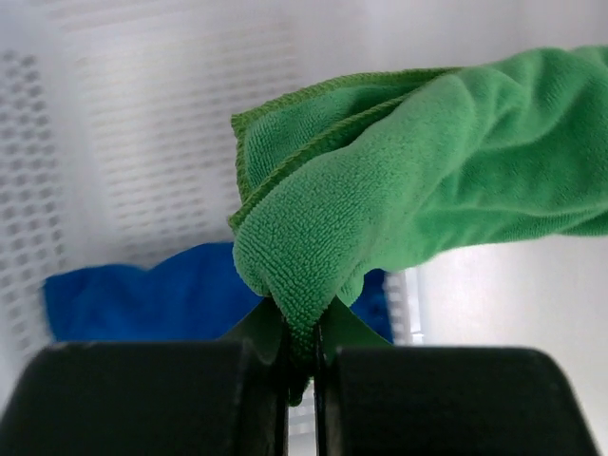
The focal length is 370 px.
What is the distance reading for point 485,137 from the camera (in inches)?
5.61

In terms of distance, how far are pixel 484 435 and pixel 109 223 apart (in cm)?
33.0

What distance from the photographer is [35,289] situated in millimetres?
253

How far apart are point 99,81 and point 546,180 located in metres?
0.315

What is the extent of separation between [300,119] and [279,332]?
8.5cm

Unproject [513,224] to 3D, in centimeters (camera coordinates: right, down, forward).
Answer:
(9.5, -0.3, 16.9)

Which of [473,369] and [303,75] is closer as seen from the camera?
[473,369]

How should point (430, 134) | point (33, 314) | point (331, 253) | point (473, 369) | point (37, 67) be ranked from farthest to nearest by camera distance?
point (37, 67), point (33, 314), point (430, 134), point (331, 253), point (473, 369)

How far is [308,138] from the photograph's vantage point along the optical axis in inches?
5.44

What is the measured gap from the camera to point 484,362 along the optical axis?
0.034 meters

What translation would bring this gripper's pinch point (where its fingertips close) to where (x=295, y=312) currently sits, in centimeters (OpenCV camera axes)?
(-0.1, 0.3, -5.4)

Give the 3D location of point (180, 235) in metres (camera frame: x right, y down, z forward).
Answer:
(-0.108, 0.003, 0.315)

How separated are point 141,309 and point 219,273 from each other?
6.2cm

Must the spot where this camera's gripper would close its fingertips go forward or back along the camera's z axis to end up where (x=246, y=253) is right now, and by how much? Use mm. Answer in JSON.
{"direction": "back", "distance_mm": 49}

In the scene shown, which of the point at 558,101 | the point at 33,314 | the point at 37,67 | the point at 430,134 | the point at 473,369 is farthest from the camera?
the point at 37,67

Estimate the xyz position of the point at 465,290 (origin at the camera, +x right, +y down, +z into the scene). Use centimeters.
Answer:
(14.1, 5.3, 32.9)

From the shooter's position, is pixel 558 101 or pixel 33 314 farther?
pixel 33 314

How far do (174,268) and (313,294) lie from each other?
21.8 cm

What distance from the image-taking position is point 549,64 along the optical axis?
0.147m

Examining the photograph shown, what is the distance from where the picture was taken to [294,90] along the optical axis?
0.976 ft

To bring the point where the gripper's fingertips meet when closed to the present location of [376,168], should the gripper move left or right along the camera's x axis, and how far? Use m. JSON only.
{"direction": "right", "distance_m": 0.022}

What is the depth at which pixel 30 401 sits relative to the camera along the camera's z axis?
0.032 metres

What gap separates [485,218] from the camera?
166 mm

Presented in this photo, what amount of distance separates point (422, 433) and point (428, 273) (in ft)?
1.021

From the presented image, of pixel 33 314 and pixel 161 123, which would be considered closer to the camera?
pixel 33 314

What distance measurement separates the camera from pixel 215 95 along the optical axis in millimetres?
296

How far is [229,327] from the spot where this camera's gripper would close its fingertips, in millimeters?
151
